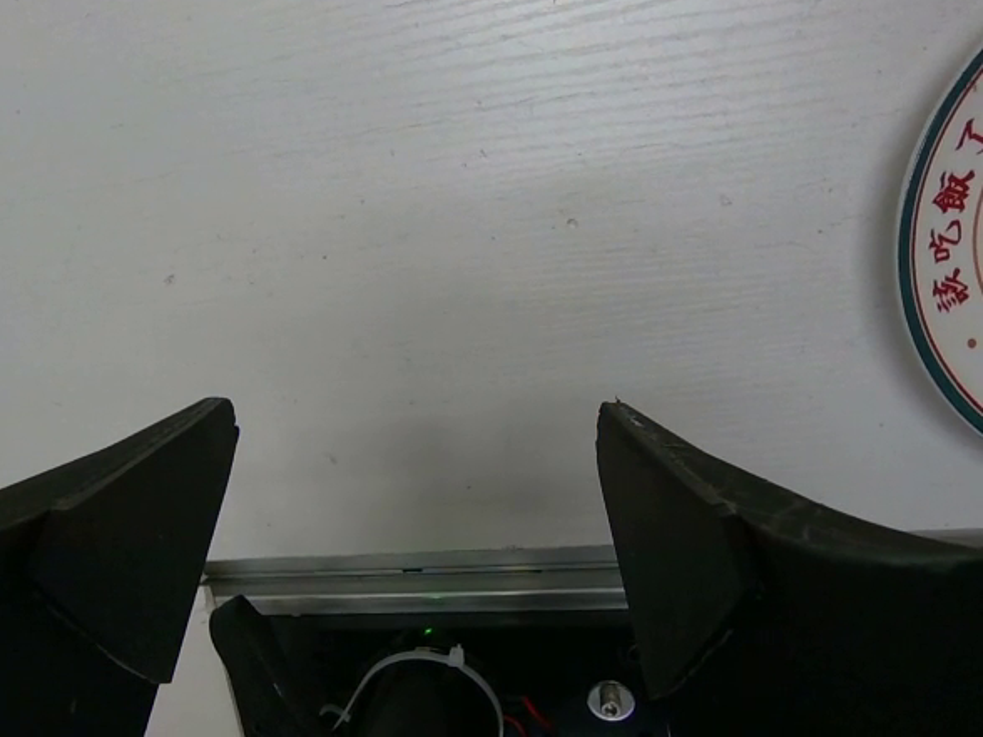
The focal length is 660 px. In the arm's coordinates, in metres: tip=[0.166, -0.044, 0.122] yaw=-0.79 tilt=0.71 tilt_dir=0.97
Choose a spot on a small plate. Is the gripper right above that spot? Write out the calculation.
Small plate: at (940, 236)
Going straight down, the gripper lands at: (469, 329)
Error right in the picture ≈ 0.162 m
Error up in the picture ≈ 0.038 m
Picture right, in the arm's axes = (cos(yaw), sin(yaw)) = (cos(-0.79), sin(-0.79)) = (0.704, -0.710)
Picture up, in the arm's axes = (-sin(yaw), cos(yaw)) = (0.710, 0.704)
Move = error right × picture right + error up × picture up = 0.162 × (0.704, -0.710) + 0.038 × (0.710, 0.704) = (0.141, -0.088) m
Goal = tip + move = (0.166, -0.044) + (0.141, -0.088) = (0.307, -0.132) m
Length of the move = √(0.141² + (-0.088)²) = 0.166 m
Lined up (within 0.02 m)? 0.166 ≥ 0.02, so no
